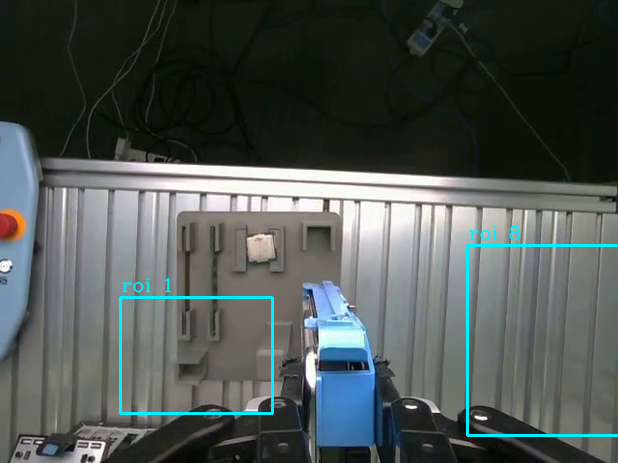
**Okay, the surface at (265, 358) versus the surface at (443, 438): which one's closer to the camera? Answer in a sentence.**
Out of the surface at (265, 358) and the surface at (443, 438), closest to the camera is the surface at (443, 438).

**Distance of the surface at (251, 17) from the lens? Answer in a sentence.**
The distance from the camera to the surface at (251, 17) is 127 cm.

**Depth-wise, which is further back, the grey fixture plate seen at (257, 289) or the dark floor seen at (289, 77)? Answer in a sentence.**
In this photo, of the grey fixture plate seen at (257, 289) and the dark floor seen at (289, 77), the more distant one is the dark floor.

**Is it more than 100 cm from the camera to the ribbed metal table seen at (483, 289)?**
No.

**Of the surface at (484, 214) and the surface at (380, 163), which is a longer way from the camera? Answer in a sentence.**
As for the surface at (484, 214) and the surface at (380, 163), the farther away is the surface at (380, 163).

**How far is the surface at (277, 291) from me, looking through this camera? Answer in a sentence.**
The photo places the surface at (277, 291) at a depth of 49 cm.

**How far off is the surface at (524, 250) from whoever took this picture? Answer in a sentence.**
The distance from the camera to the surface at (524, 250) comes out to 49 cm.

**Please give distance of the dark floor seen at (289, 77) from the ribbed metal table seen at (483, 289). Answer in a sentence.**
A string stretched from the dark floor seen at (289, 77) to the ribbed metal table seen at (483, 289) would measure 104 cm.

